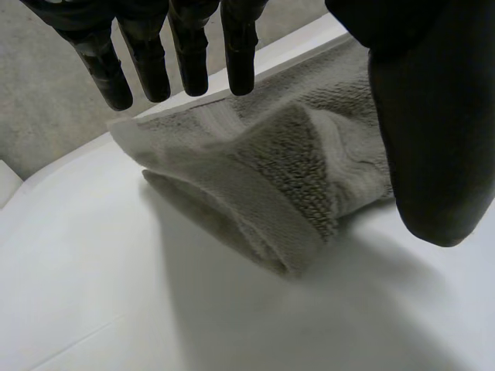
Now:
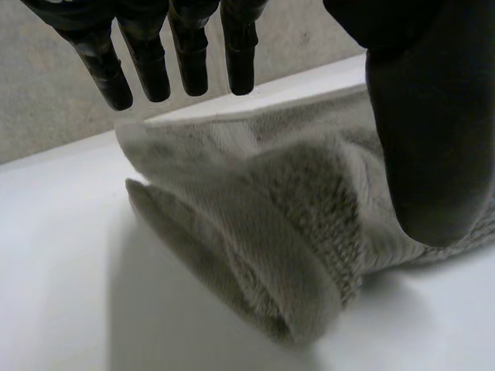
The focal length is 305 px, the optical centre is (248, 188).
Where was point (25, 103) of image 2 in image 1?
[85, 90]
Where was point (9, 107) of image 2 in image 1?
[72, 96]
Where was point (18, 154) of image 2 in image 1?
[87, 138]
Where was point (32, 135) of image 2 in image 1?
[95, 118]
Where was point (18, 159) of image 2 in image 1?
[88, 142]
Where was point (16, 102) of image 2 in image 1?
[77, 90]
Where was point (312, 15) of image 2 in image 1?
out of view
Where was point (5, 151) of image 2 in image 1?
[76, 137]
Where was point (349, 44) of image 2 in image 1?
out of view
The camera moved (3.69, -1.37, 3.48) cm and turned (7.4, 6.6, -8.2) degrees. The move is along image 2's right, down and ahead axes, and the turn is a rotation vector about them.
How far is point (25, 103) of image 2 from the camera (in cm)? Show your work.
In image 1: (85, 90)
Lens distortion: small
Corrected for the turn = (85, 90) rotated by (-7.4, -6.6, 8.2) degrees = (58, 102)
Disparity in x = 58 - 25 = 33 px
Pixels from centre = 58 - 248 = -190 px
Depth = (focal length · move right - pixels from centre · move ahead) / disparity = (305 · 3.69 - (-190) · 3.48) / 33 = (1125.45 - (-661.2)) / 33 = 1786.65 / 33 = 54.1 cm
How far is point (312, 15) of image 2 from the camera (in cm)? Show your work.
In image 1: out of view, so can't triangulate
Depth by eye ≈ 67.2 cm
